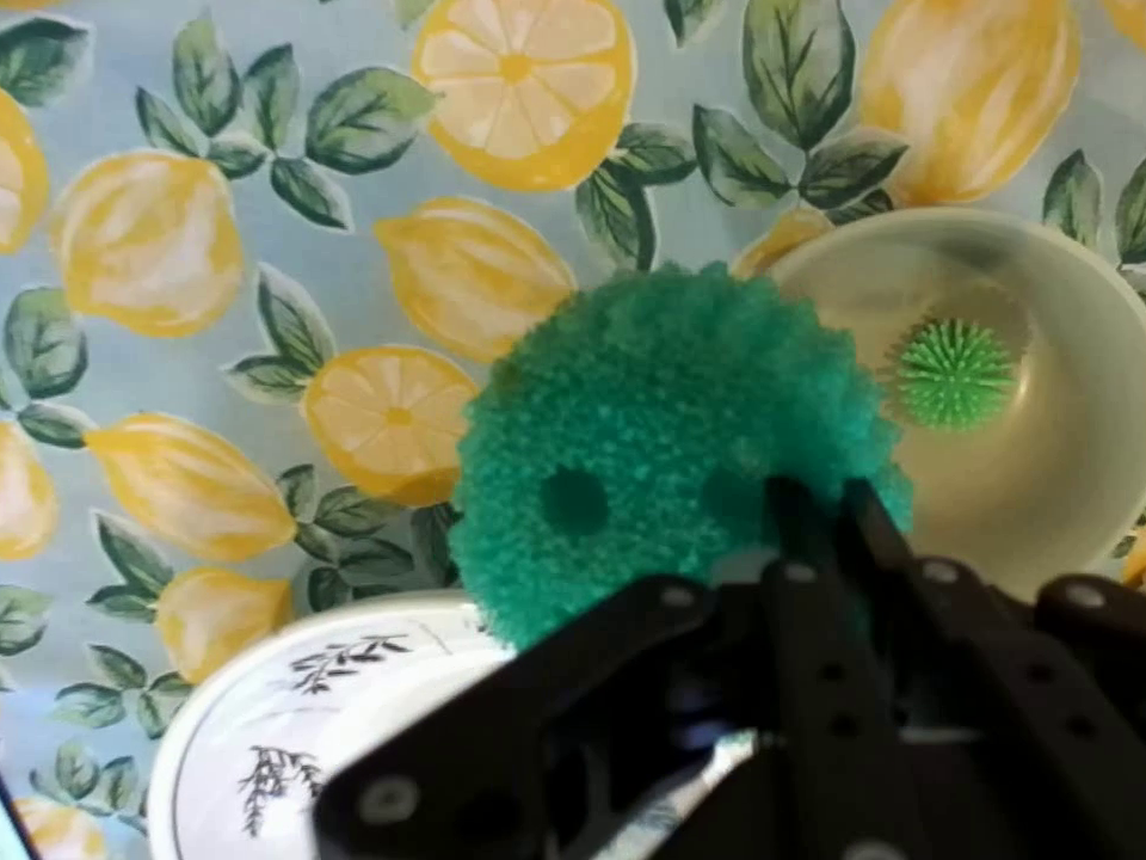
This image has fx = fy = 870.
Tell me how wide the spiky bright green ball is.
[A] 0.069 metres
[B] 0.043 metres
B
Which is closest to the camera between the bowl and the sponge?
[A] the bowl
[B] the sponge
B
What is the Euclidean distance between the spiky bright green ball at pixel (x=953, y=376) and the sponge at pixel (x=640, y=406)?
[A] 0.097 metres
[B] 0.026 metres
[C] 0.188 metres
[D] 0.050 metres
C
What's the camera's distance to the spiky bright green ball?
[A] 0.317 metres
[B] 0.663 metres
A
